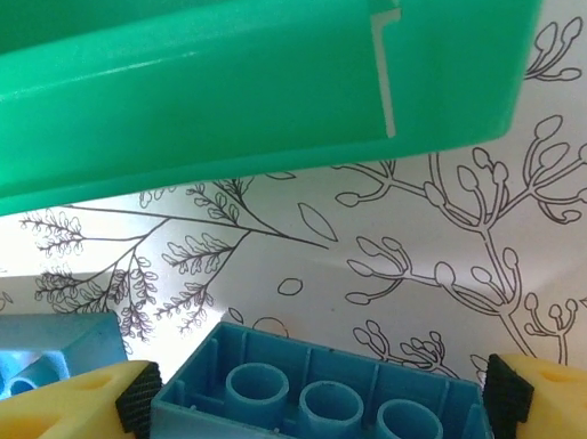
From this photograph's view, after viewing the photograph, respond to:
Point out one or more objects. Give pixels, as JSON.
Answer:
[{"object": "blue lego", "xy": [315, 414]}]

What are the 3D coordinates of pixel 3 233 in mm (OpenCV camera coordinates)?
(-77, 4, 122)

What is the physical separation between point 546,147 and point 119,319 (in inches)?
4.30

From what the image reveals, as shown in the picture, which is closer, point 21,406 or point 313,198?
point 21,406

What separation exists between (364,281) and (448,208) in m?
0.024

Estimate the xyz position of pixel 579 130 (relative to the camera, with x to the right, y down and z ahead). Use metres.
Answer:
(0.054, -0.017, 0.080)

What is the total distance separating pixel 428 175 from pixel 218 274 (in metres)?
0.054

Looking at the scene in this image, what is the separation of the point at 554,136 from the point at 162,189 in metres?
0.085

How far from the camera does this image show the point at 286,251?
10.2 cm

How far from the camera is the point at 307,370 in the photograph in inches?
3.96

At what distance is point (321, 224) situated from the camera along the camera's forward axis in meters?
0.098

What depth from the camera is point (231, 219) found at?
0.104 m

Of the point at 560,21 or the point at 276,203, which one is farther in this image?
the point at 276,203

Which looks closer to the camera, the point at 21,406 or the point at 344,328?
the point at 21,406

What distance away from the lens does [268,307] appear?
0.353 ft

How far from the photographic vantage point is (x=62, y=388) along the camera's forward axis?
0.079 m

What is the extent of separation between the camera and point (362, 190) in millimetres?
94

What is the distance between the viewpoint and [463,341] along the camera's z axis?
9.7 cm
